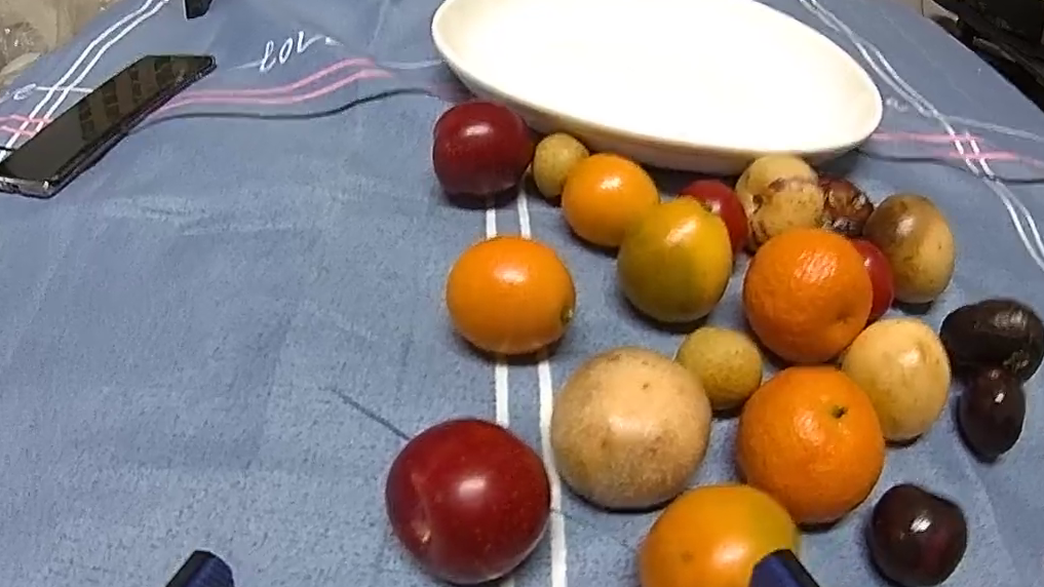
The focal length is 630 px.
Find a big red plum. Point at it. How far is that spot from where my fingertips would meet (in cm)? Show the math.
Where the fingertips would meet: pixel (488, 538), depth ≈ 13.1 cm
Big red plum: pixel (467, 499), depth ≈ 13.3 cm
Forward = object depth - fingertip depth = 13.3 - 13.1 = 0.2 cm
Right of the fingertips ≈ -0.4 cm
Down from the fingertips ≈ -0.8 cm
Total distance = √(forward² + right² + down²) = √(0.2² + (-0.4)² + (-0.8)²) = 0.9 cm
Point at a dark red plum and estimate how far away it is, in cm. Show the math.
Location: (482, 150)
Opposite edges: (432, 145), (530, 161)
Size in the image = √((530 - 432)² + (161 - 145)²) = 99 px
Real size ≈ 3.9 cm
Depth = focal length · real size / size in the image = 630 · 3.9 / 99 = 24.8 cm
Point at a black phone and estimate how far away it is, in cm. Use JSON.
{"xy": [106, 122], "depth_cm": 30.1}
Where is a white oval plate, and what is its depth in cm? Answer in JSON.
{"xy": [655, 63], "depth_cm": 33.7}
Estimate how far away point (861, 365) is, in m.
0.173
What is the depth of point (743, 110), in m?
0.306
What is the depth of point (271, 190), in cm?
25.7
